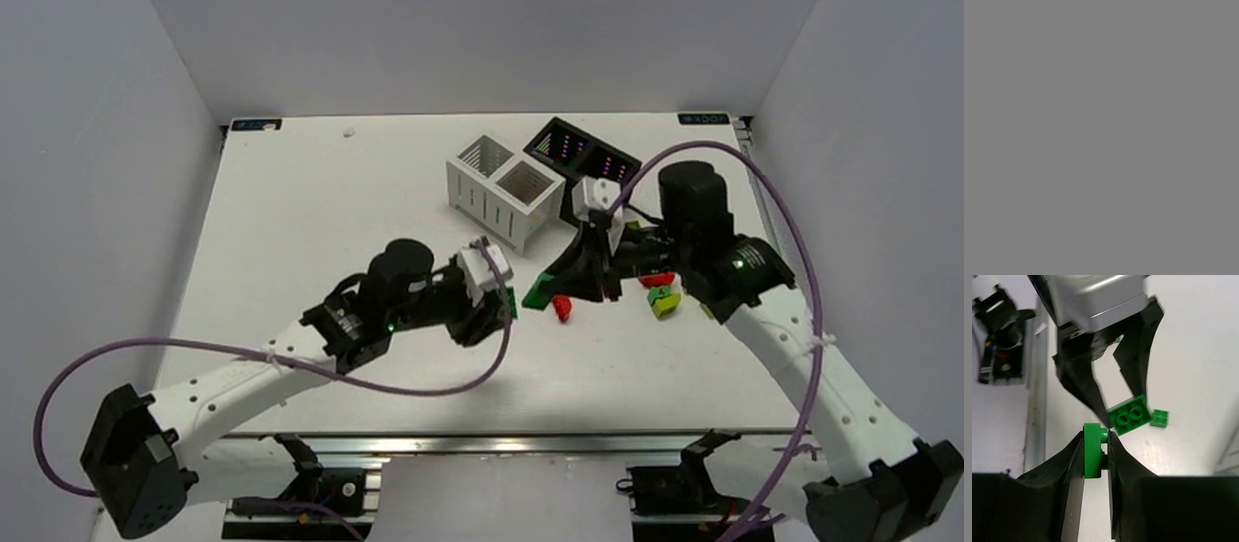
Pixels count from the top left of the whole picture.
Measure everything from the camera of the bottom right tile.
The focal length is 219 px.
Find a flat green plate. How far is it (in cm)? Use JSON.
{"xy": [1094, 453], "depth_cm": 12.4}
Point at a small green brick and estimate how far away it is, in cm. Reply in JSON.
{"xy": [1159, 417], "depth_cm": 45.4}
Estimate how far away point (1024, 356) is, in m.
0.533
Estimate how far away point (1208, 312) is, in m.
0.605
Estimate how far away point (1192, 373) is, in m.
0.520
